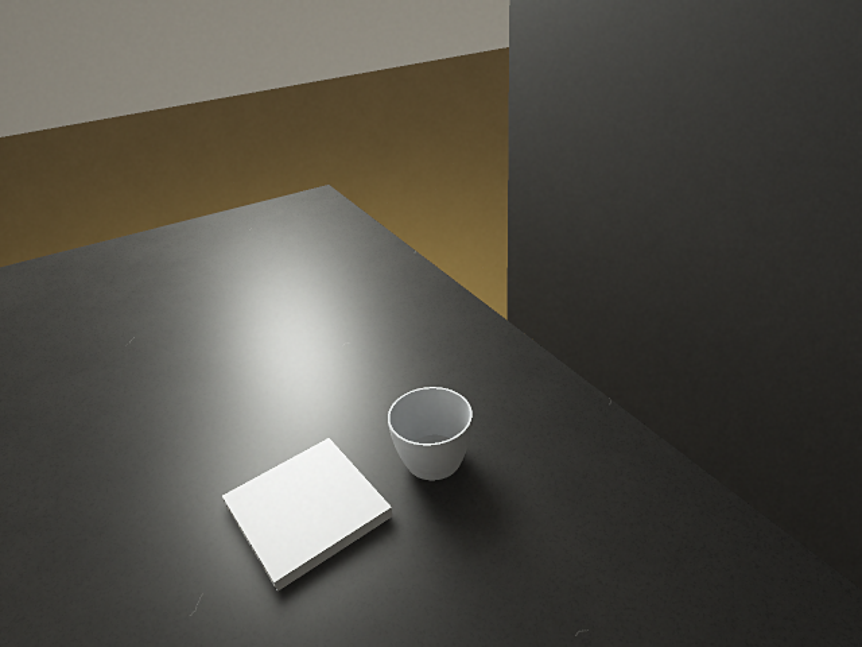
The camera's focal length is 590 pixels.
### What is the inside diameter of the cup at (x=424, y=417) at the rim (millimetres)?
about 56 millimeters

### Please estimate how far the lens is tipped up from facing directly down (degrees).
about 56°

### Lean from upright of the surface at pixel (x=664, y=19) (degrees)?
about 0°

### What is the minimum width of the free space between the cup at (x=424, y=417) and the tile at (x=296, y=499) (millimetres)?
about 27 millimeters

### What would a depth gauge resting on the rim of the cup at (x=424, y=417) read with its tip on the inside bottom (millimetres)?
about 40 millimeters

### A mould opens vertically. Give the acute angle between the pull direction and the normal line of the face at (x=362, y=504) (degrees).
about 0°

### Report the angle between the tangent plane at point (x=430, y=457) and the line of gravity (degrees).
about 7°

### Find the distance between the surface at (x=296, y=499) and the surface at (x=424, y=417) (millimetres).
about 109 millimeters

